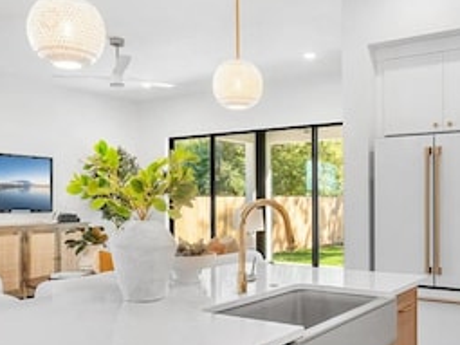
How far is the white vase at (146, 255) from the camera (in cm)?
190.7
